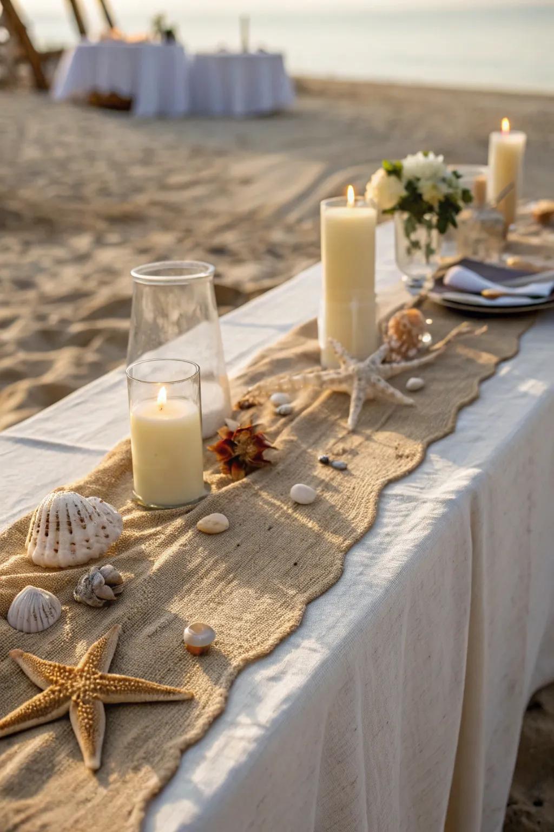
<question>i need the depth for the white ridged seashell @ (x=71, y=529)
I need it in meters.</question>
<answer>It's roughly 0.918 meters from the lens.</answer>
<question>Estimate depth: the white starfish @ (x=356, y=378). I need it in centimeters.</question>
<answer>That's 114.5 centimeters.</answer>
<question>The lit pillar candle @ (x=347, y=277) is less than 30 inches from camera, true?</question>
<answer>nope</answer>
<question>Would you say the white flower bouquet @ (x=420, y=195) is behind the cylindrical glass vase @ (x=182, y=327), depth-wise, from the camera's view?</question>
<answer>yep</answer>
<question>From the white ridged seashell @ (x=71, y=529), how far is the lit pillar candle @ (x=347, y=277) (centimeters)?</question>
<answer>Looks like 41.6 centimeters.</answer>
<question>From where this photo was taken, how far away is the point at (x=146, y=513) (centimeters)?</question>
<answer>That's 98.3 centimeters.</answer>
